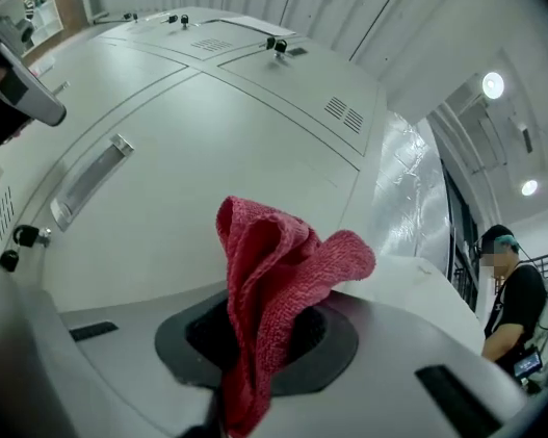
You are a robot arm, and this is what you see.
Tell me the distance from the camera to the point at x=334, y=88. (Unit: metres) 0.231m
Kindly provide the distance between the point at x=237, y=129 and the point at x=144, y=282. (Unit: metres) 0.162m
Less than 0.3m between the lens and the point at x=295, y=105? yes
distance from camera to the point at x=391, y=129 in metres? 0.404m
